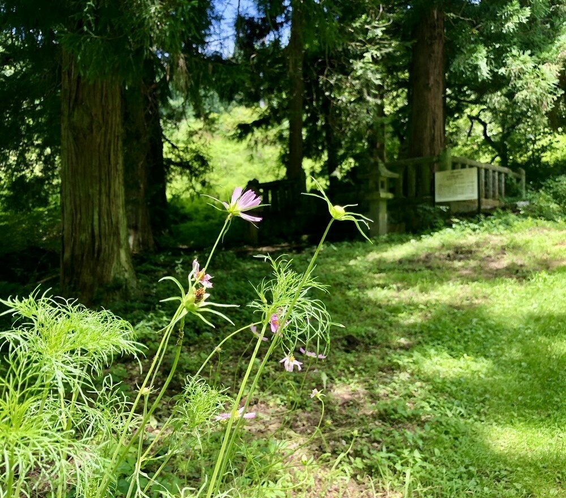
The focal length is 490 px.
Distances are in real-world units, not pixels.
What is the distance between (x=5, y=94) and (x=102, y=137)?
3.05m

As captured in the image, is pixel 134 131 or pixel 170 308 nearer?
pixel 170 308

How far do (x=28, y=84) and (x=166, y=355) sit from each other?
4621 mm

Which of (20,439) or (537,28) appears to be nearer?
(20,439)

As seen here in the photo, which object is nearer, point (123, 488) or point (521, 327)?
point (123, 488)

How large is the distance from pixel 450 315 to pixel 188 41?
3.64 metres

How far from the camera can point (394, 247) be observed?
24.1 ft

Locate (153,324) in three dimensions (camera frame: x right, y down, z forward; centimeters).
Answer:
(-98, 57, 374)

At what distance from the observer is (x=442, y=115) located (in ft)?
30.9

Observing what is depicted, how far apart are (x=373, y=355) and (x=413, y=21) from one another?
301 inches

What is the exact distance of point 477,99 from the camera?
1115 cm

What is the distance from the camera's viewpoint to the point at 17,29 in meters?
4.51

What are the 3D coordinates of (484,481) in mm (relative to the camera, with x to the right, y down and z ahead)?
(886, 1025, 2162)

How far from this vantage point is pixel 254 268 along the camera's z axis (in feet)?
20.5

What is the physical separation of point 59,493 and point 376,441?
1970mm

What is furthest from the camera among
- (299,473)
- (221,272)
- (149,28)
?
(221,272)

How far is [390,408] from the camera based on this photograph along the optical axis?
2.78m

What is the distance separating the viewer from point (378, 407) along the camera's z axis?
279cm

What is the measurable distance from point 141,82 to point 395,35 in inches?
263

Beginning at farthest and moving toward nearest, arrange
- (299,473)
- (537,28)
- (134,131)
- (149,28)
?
(537,28)
(134,131)
(149,28)
(299,473)

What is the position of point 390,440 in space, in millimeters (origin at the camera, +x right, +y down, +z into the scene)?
(540, 965, 2475)

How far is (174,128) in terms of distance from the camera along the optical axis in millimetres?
8156

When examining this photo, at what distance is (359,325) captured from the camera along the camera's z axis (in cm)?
412
